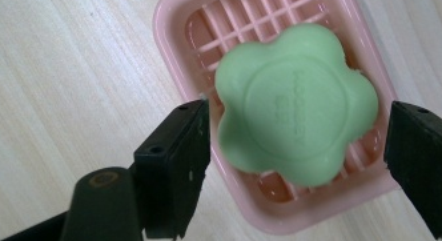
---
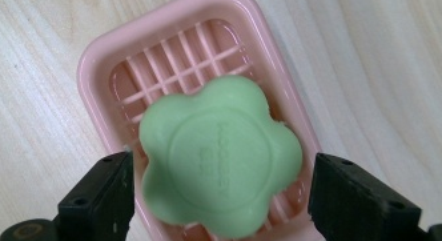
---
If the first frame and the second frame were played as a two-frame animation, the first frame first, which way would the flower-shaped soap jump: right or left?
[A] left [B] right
A
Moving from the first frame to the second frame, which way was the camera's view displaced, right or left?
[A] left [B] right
B
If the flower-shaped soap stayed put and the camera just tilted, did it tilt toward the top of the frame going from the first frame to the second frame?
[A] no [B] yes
B
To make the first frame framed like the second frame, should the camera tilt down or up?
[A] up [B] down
A
